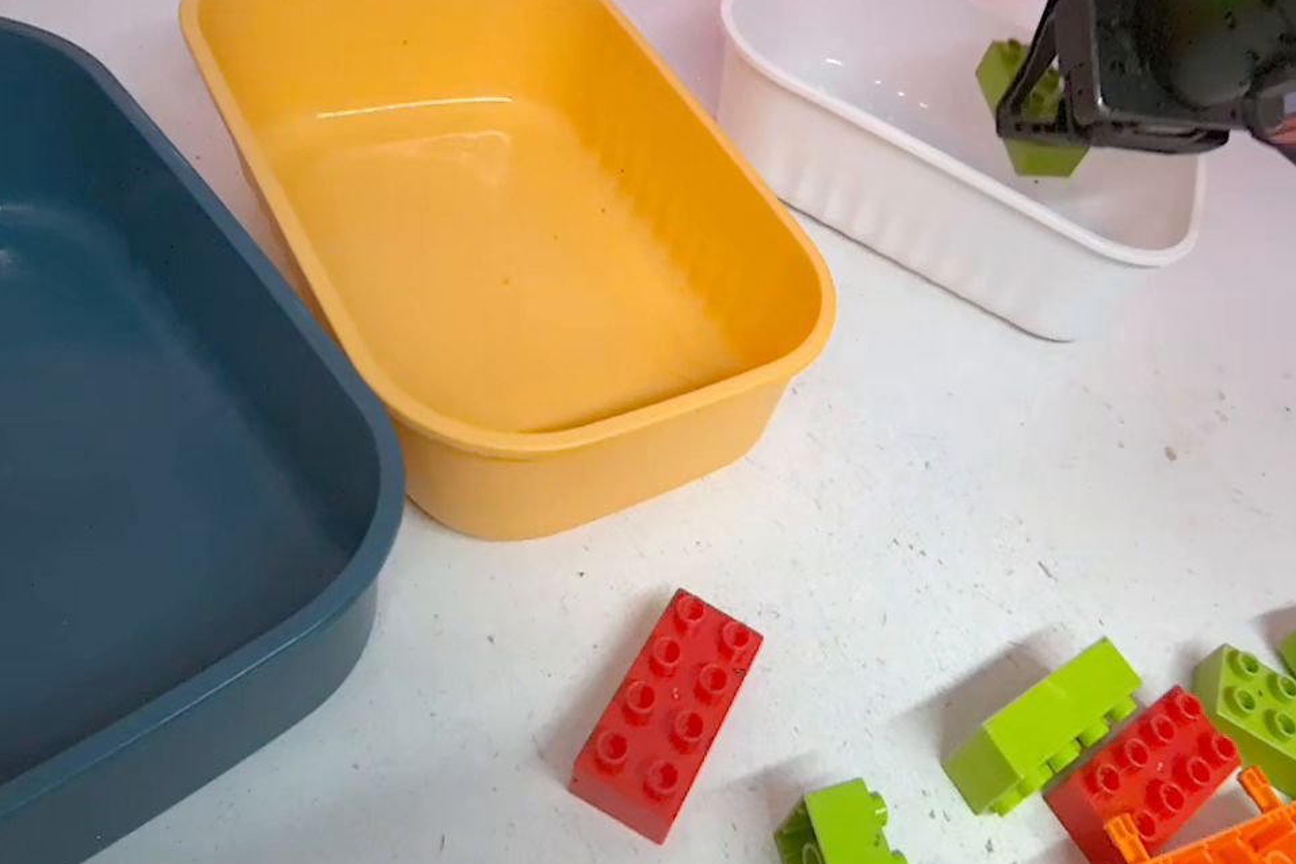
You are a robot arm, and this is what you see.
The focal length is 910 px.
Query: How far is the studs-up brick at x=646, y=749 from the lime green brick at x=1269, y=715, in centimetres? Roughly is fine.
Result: Around 23 cm, point to point.
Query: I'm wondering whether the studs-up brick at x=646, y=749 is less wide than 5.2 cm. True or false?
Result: True
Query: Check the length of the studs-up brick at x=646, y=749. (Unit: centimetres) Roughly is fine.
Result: Around 6 cm, longest side.
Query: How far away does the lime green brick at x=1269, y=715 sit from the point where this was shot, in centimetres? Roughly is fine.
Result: Roughly 33 cm.
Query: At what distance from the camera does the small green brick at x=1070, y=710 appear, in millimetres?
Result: Approximately 294 mm.
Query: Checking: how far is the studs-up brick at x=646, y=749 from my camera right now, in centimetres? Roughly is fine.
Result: It's 26 cm away.
